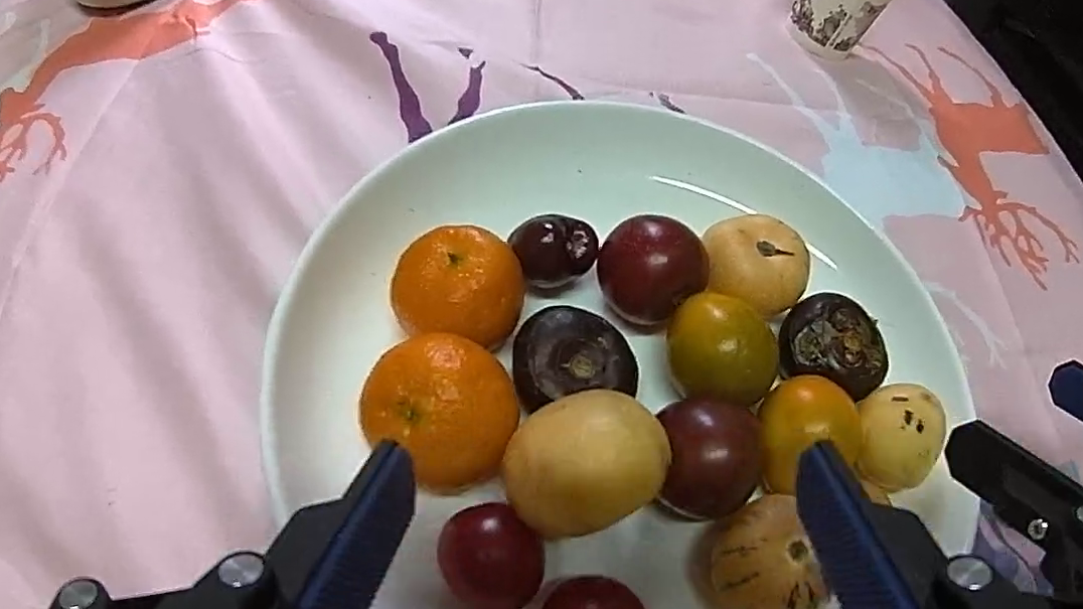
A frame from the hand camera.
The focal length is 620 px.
Is the dark fruit at (650, 260) broader than 9 centimetres? Answer yes or no.
=> no
In the camera's frame, what displacement brings the tan round fruit at (756, 256) to where the dark fruit at (650, 260) is? Give left/right, up/down and forward/back. (Unit: cm) No need to be exact.
=> left by 4 centimetres, down by 0 centimetres and back by 2 centimetres
